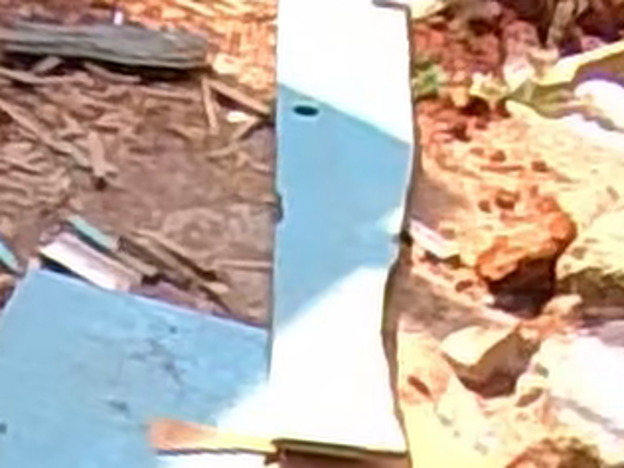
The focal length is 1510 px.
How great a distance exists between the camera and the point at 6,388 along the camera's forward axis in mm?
944

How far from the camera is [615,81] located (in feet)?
5.233

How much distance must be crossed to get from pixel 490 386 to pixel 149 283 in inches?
9.83

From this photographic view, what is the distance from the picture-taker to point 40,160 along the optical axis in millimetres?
1202

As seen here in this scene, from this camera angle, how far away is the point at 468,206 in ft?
4.208

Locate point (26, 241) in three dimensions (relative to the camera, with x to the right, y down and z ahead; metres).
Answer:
(-0.209, 0.006, 1.094)

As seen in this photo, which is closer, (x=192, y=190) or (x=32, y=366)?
(x=32, y=366)

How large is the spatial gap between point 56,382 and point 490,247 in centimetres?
37.7

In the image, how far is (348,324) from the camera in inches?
41.64

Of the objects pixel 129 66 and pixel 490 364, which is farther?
pixel 129 66

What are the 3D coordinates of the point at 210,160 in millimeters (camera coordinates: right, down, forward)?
(-84, -61, 1255)

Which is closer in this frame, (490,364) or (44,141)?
(490,364)

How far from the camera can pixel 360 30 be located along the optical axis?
1.643m

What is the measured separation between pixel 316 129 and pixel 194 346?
350 mm

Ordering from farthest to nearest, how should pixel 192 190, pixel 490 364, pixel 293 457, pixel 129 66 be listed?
1. pixel 129 66
2. pixel 192 190
3. pixel 490 364
4. pixel 293 457

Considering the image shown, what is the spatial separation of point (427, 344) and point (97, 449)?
271mm

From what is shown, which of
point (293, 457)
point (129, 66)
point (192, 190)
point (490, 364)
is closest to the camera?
point (293, 457)

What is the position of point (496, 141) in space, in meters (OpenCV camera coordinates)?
(0.167, -0.085, 1.392)

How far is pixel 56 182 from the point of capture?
1.180 meters

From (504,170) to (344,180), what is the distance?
176 mm

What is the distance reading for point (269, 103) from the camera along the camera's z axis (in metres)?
1.373

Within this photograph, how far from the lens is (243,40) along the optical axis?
153.1cm

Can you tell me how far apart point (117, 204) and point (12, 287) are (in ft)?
0.477
